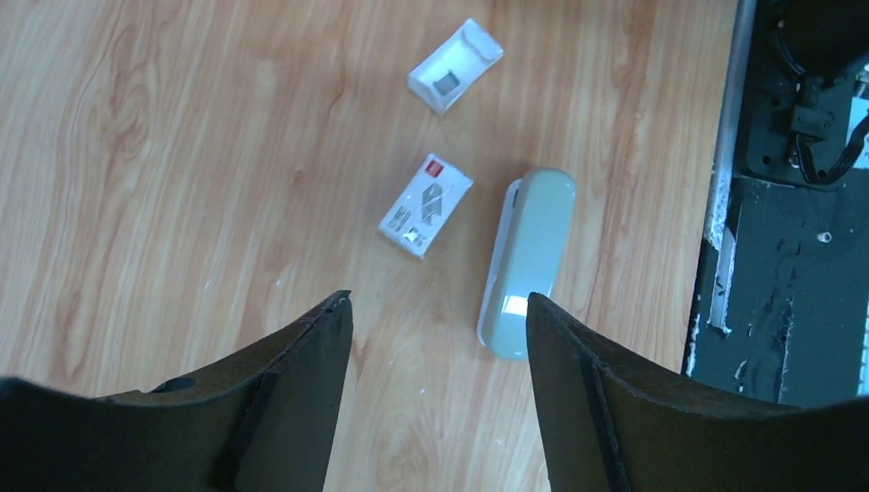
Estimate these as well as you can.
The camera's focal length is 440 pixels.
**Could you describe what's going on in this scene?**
A dark two-fingered gripper is held over a light wood-grain tabletop with a grey-green stapler and two small white boxes on it. Along the right side, past the edge of the table, there is a dark, scuffed surface with some black equipment and a cable.

**The grey-green stapler at pixel x=528, y=261, relative to the gripper: left side or right side? Reply in plain English.**
Right, that's it.

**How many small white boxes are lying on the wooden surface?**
There are two small white boxes on the wooden surface.

**Forward gap along the gripper's pointing direction between gripper tips and the grey-green stapler at pixel x=528, y=261? In cm, please. Reply in plain English.**
I'd say 6.0 centimetres.

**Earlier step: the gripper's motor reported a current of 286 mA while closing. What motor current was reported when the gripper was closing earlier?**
The reported motor current was 286 mA.

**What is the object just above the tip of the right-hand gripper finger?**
It is a grey-green stapler.

